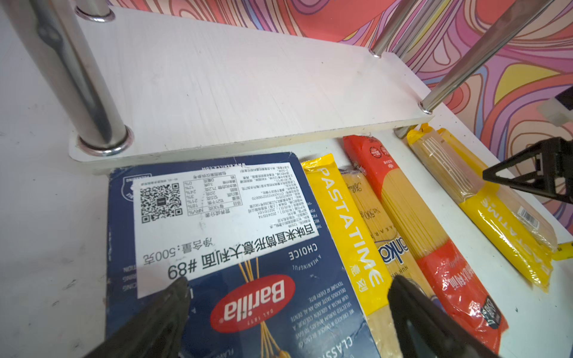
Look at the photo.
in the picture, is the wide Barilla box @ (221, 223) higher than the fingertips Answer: Yes
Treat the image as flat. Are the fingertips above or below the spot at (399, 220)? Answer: Below
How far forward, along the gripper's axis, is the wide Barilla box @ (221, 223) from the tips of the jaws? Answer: Approximately 0.04m
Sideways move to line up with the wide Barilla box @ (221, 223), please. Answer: 0.04m to the left
